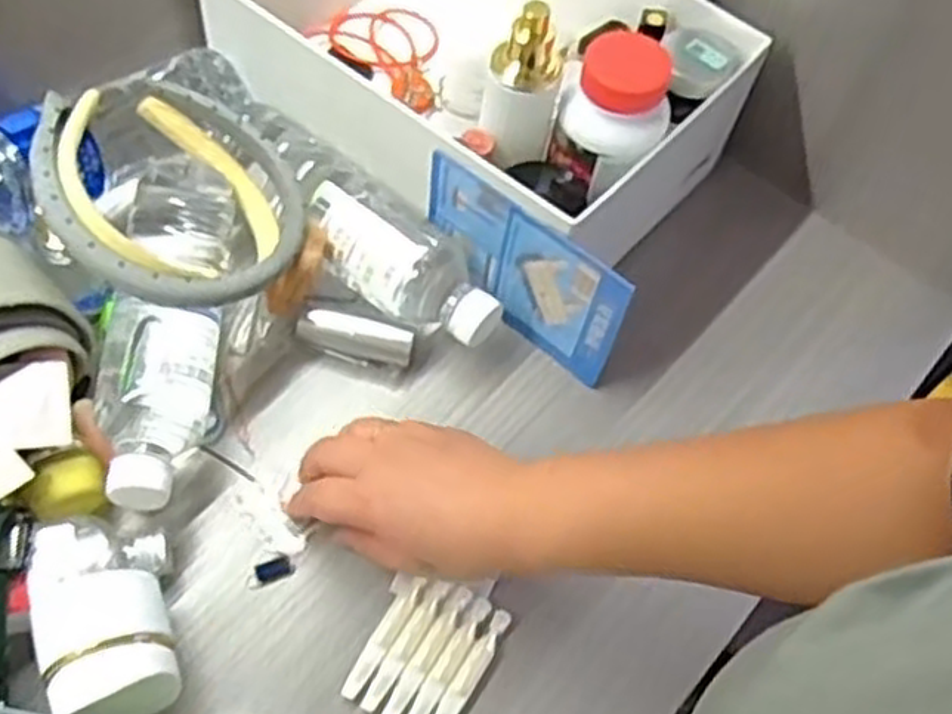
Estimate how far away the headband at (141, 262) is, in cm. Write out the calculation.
Edges: (33, 193), (299, 193)
Physical size ≈ 15.2 cm
Apparent size = 299 - 33 = 266 px
Focal length ≈ 1000 px
Distance from the camera = focal length × physical size / apparent size = 1000 × 15.2 / 266 = 57.1 cm
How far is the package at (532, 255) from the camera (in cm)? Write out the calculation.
Edges: (427, 207), (617, 339)
Physical size ≈ 13.6 cm
Apparent size = √((617 - 427)² + (339 - 207)²) = 231 px
Distance from the camera = focal length × physical size / apparent size = 1000 × 13.6 / 231 = 58.9 cm
